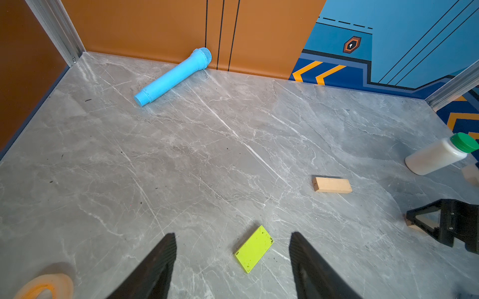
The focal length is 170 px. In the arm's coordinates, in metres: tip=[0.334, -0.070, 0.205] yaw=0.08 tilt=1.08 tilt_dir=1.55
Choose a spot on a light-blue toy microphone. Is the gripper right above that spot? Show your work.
Light-blue toy microphone: at (198, 60)
Spot straight below the gripper: (207, 261)
Gap right in the picture ≈ -0.057 m
Gap up in the picture ≈ 0.410 m
Picture right, in the arm's axes = (cos(yaw), sin(yaw)) = (cos(0.08), sin(0.08)) = (0.997, 0.080)
Picture up, in the arm's axes = (-sin(yaw), cos(yaw)) = (-0.080, 0.997)
Move = gap right * picture right + gap up * picture up = -0.057 * (0.997, 0.080) + 0.410 * (-0.080, 0.997) = (-0.090, 0.404) m
Goal = tip + move = (0.334, -0.070) + (-0.090, 0.404) = (0.244, 0.334) m
Distance to move = sqrt((-0.090)^2 + 0.404^2) = 0.414 m
Lined up (within 0.02 m)? 0.414 >= 0.02, so no
